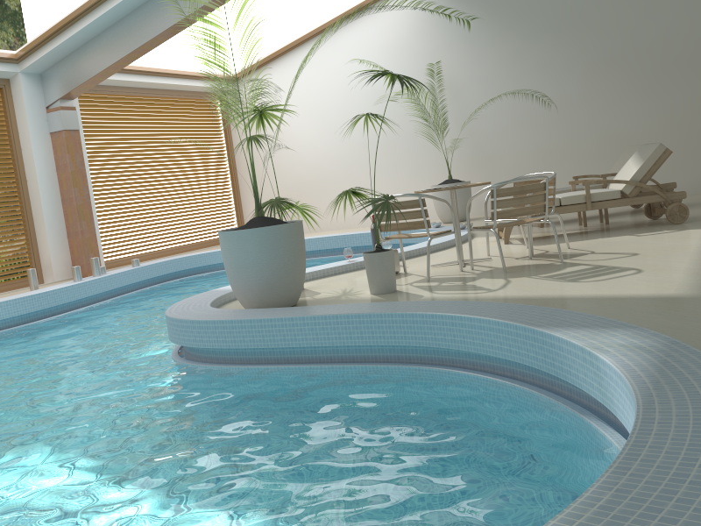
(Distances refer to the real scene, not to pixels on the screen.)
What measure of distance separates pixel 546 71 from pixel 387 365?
946 centimetres

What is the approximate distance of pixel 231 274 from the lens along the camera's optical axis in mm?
5822

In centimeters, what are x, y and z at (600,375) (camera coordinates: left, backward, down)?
(-99, -313, 45)

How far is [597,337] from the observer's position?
3418 millimetres

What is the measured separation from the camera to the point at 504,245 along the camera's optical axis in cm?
834

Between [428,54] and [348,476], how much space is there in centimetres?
1168

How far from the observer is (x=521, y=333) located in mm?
3883

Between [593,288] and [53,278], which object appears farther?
[53,278]

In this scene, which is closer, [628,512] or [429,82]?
[628,512]

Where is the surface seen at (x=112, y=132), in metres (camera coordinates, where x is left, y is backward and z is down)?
(4.09, -13.22, -2.24)

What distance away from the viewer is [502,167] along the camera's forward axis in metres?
13.5

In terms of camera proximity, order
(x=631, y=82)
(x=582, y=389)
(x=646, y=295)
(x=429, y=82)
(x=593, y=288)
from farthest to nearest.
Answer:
(x=429, y=82)
(x=631, y=82)
(x=593, y=288)
(x=646, y=295)
(x=582, y=389)

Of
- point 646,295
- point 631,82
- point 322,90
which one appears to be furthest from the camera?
point 322,90

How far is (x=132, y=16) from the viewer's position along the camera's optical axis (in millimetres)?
10344

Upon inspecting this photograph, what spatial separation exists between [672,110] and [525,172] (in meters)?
2.43

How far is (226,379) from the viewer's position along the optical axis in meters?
4.97

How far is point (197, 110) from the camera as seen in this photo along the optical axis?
50.4 ft

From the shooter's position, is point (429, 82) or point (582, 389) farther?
point (429, 82)

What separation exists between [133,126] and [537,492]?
12211 mm

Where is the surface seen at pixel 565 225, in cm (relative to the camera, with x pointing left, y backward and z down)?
(-266, -973, -46)

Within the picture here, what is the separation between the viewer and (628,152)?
10594 millimetres

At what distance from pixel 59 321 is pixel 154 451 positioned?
577cm

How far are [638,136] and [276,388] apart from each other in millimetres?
9707
